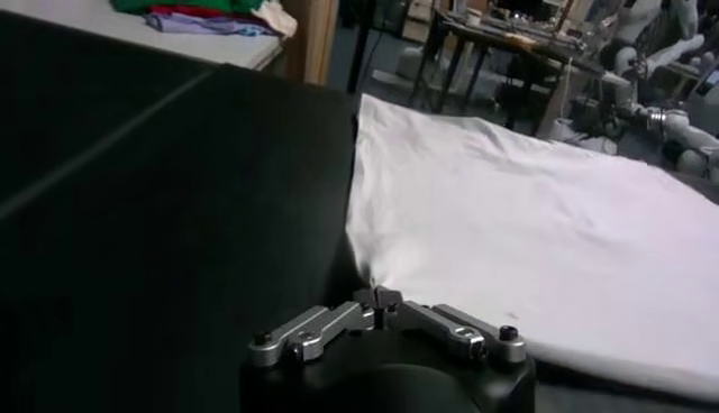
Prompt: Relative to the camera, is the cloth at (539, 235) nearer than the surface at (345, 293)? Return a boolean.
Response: False

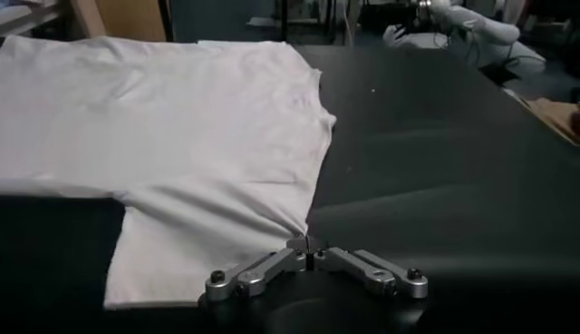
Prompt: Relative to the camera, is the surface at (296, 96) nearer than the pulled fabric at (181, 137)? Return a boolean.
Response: False

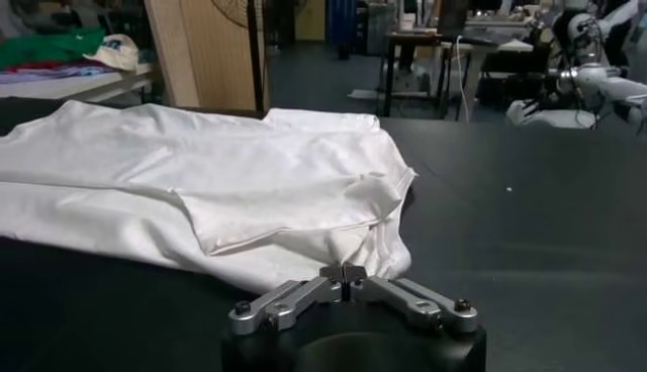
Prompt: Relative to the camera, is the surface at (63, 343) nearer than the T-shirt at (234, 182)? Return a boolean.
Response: True

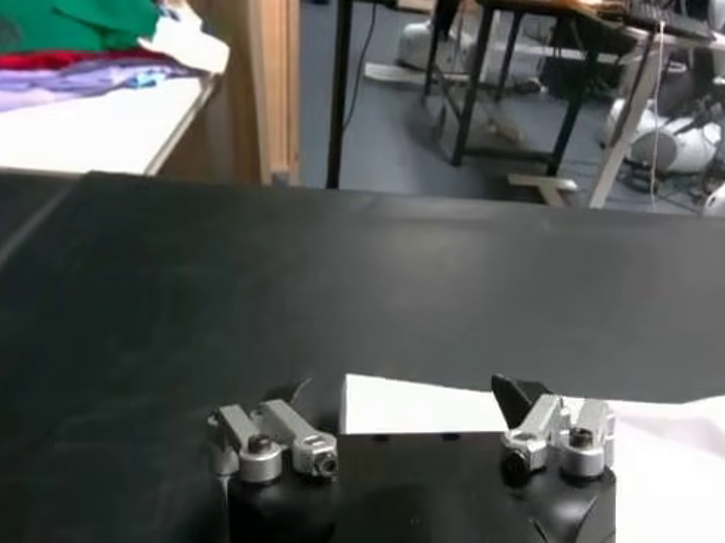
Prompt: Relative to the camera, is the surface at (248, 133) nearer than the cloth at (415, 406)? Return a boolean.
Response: False

